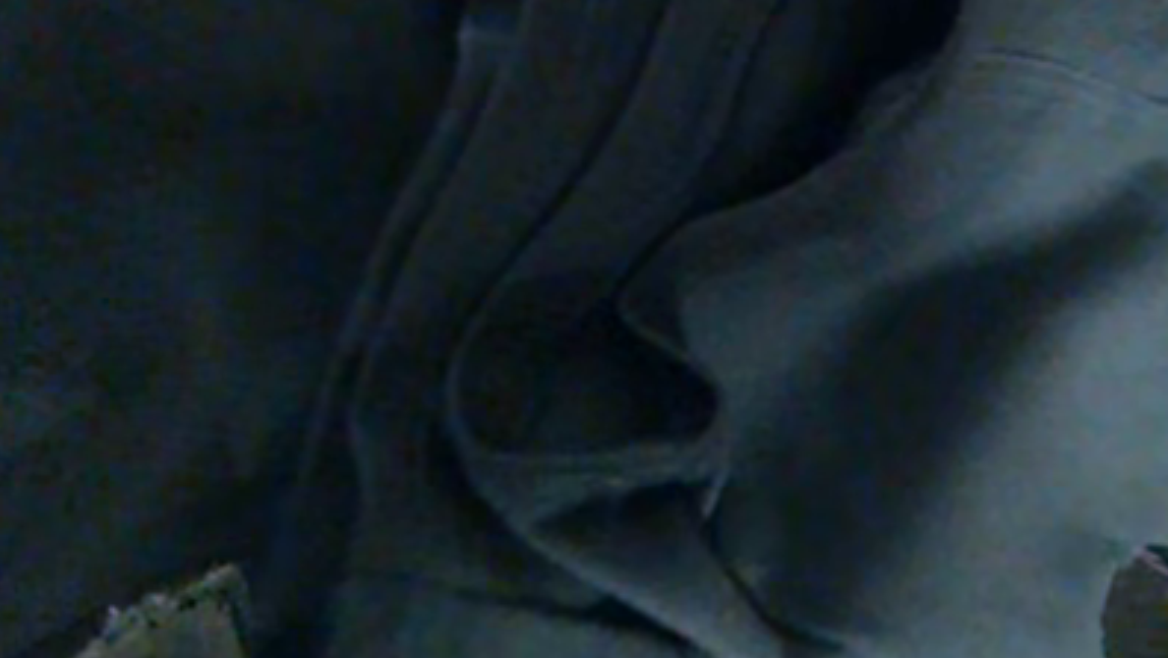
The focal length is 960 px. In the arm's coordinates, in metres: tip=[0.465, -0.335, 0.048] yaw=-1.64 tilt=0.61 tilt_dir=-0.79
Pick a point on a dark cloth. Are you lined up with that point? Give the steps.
Dark cloth: at (606, 202)
Going straight down, the gripper lands at: (533, 489)
Offset right in the picture ≈ 0.004 m
Offset up in the picture ≈ 0.041 m
Picture right, in the arm's axes = (cos(yaw), sin(yaw)) = (cos(-1.64), sin(-1.64)) = (-0.069, -0.998)
Picture up, in the arm's axes = (-sin(yaw), cos(yaw)) = (0.998, -0.069)
Move = offset right * picture right + offset up * picture up = 0.004 * (-0.069, -0.998) + 0.041 * (0.998, -0.069) = (0.041, -0.007) m
Goal = tip + move = (0.465, -0.335) + (0.041, -0.007) = (0.506, -0.342) m
Length of the move = sqrt(0.041^2 + (-0.007)^2) = 0.042 m
Lined up (within 0.02 m)? 0.042 >= 0.02, so no
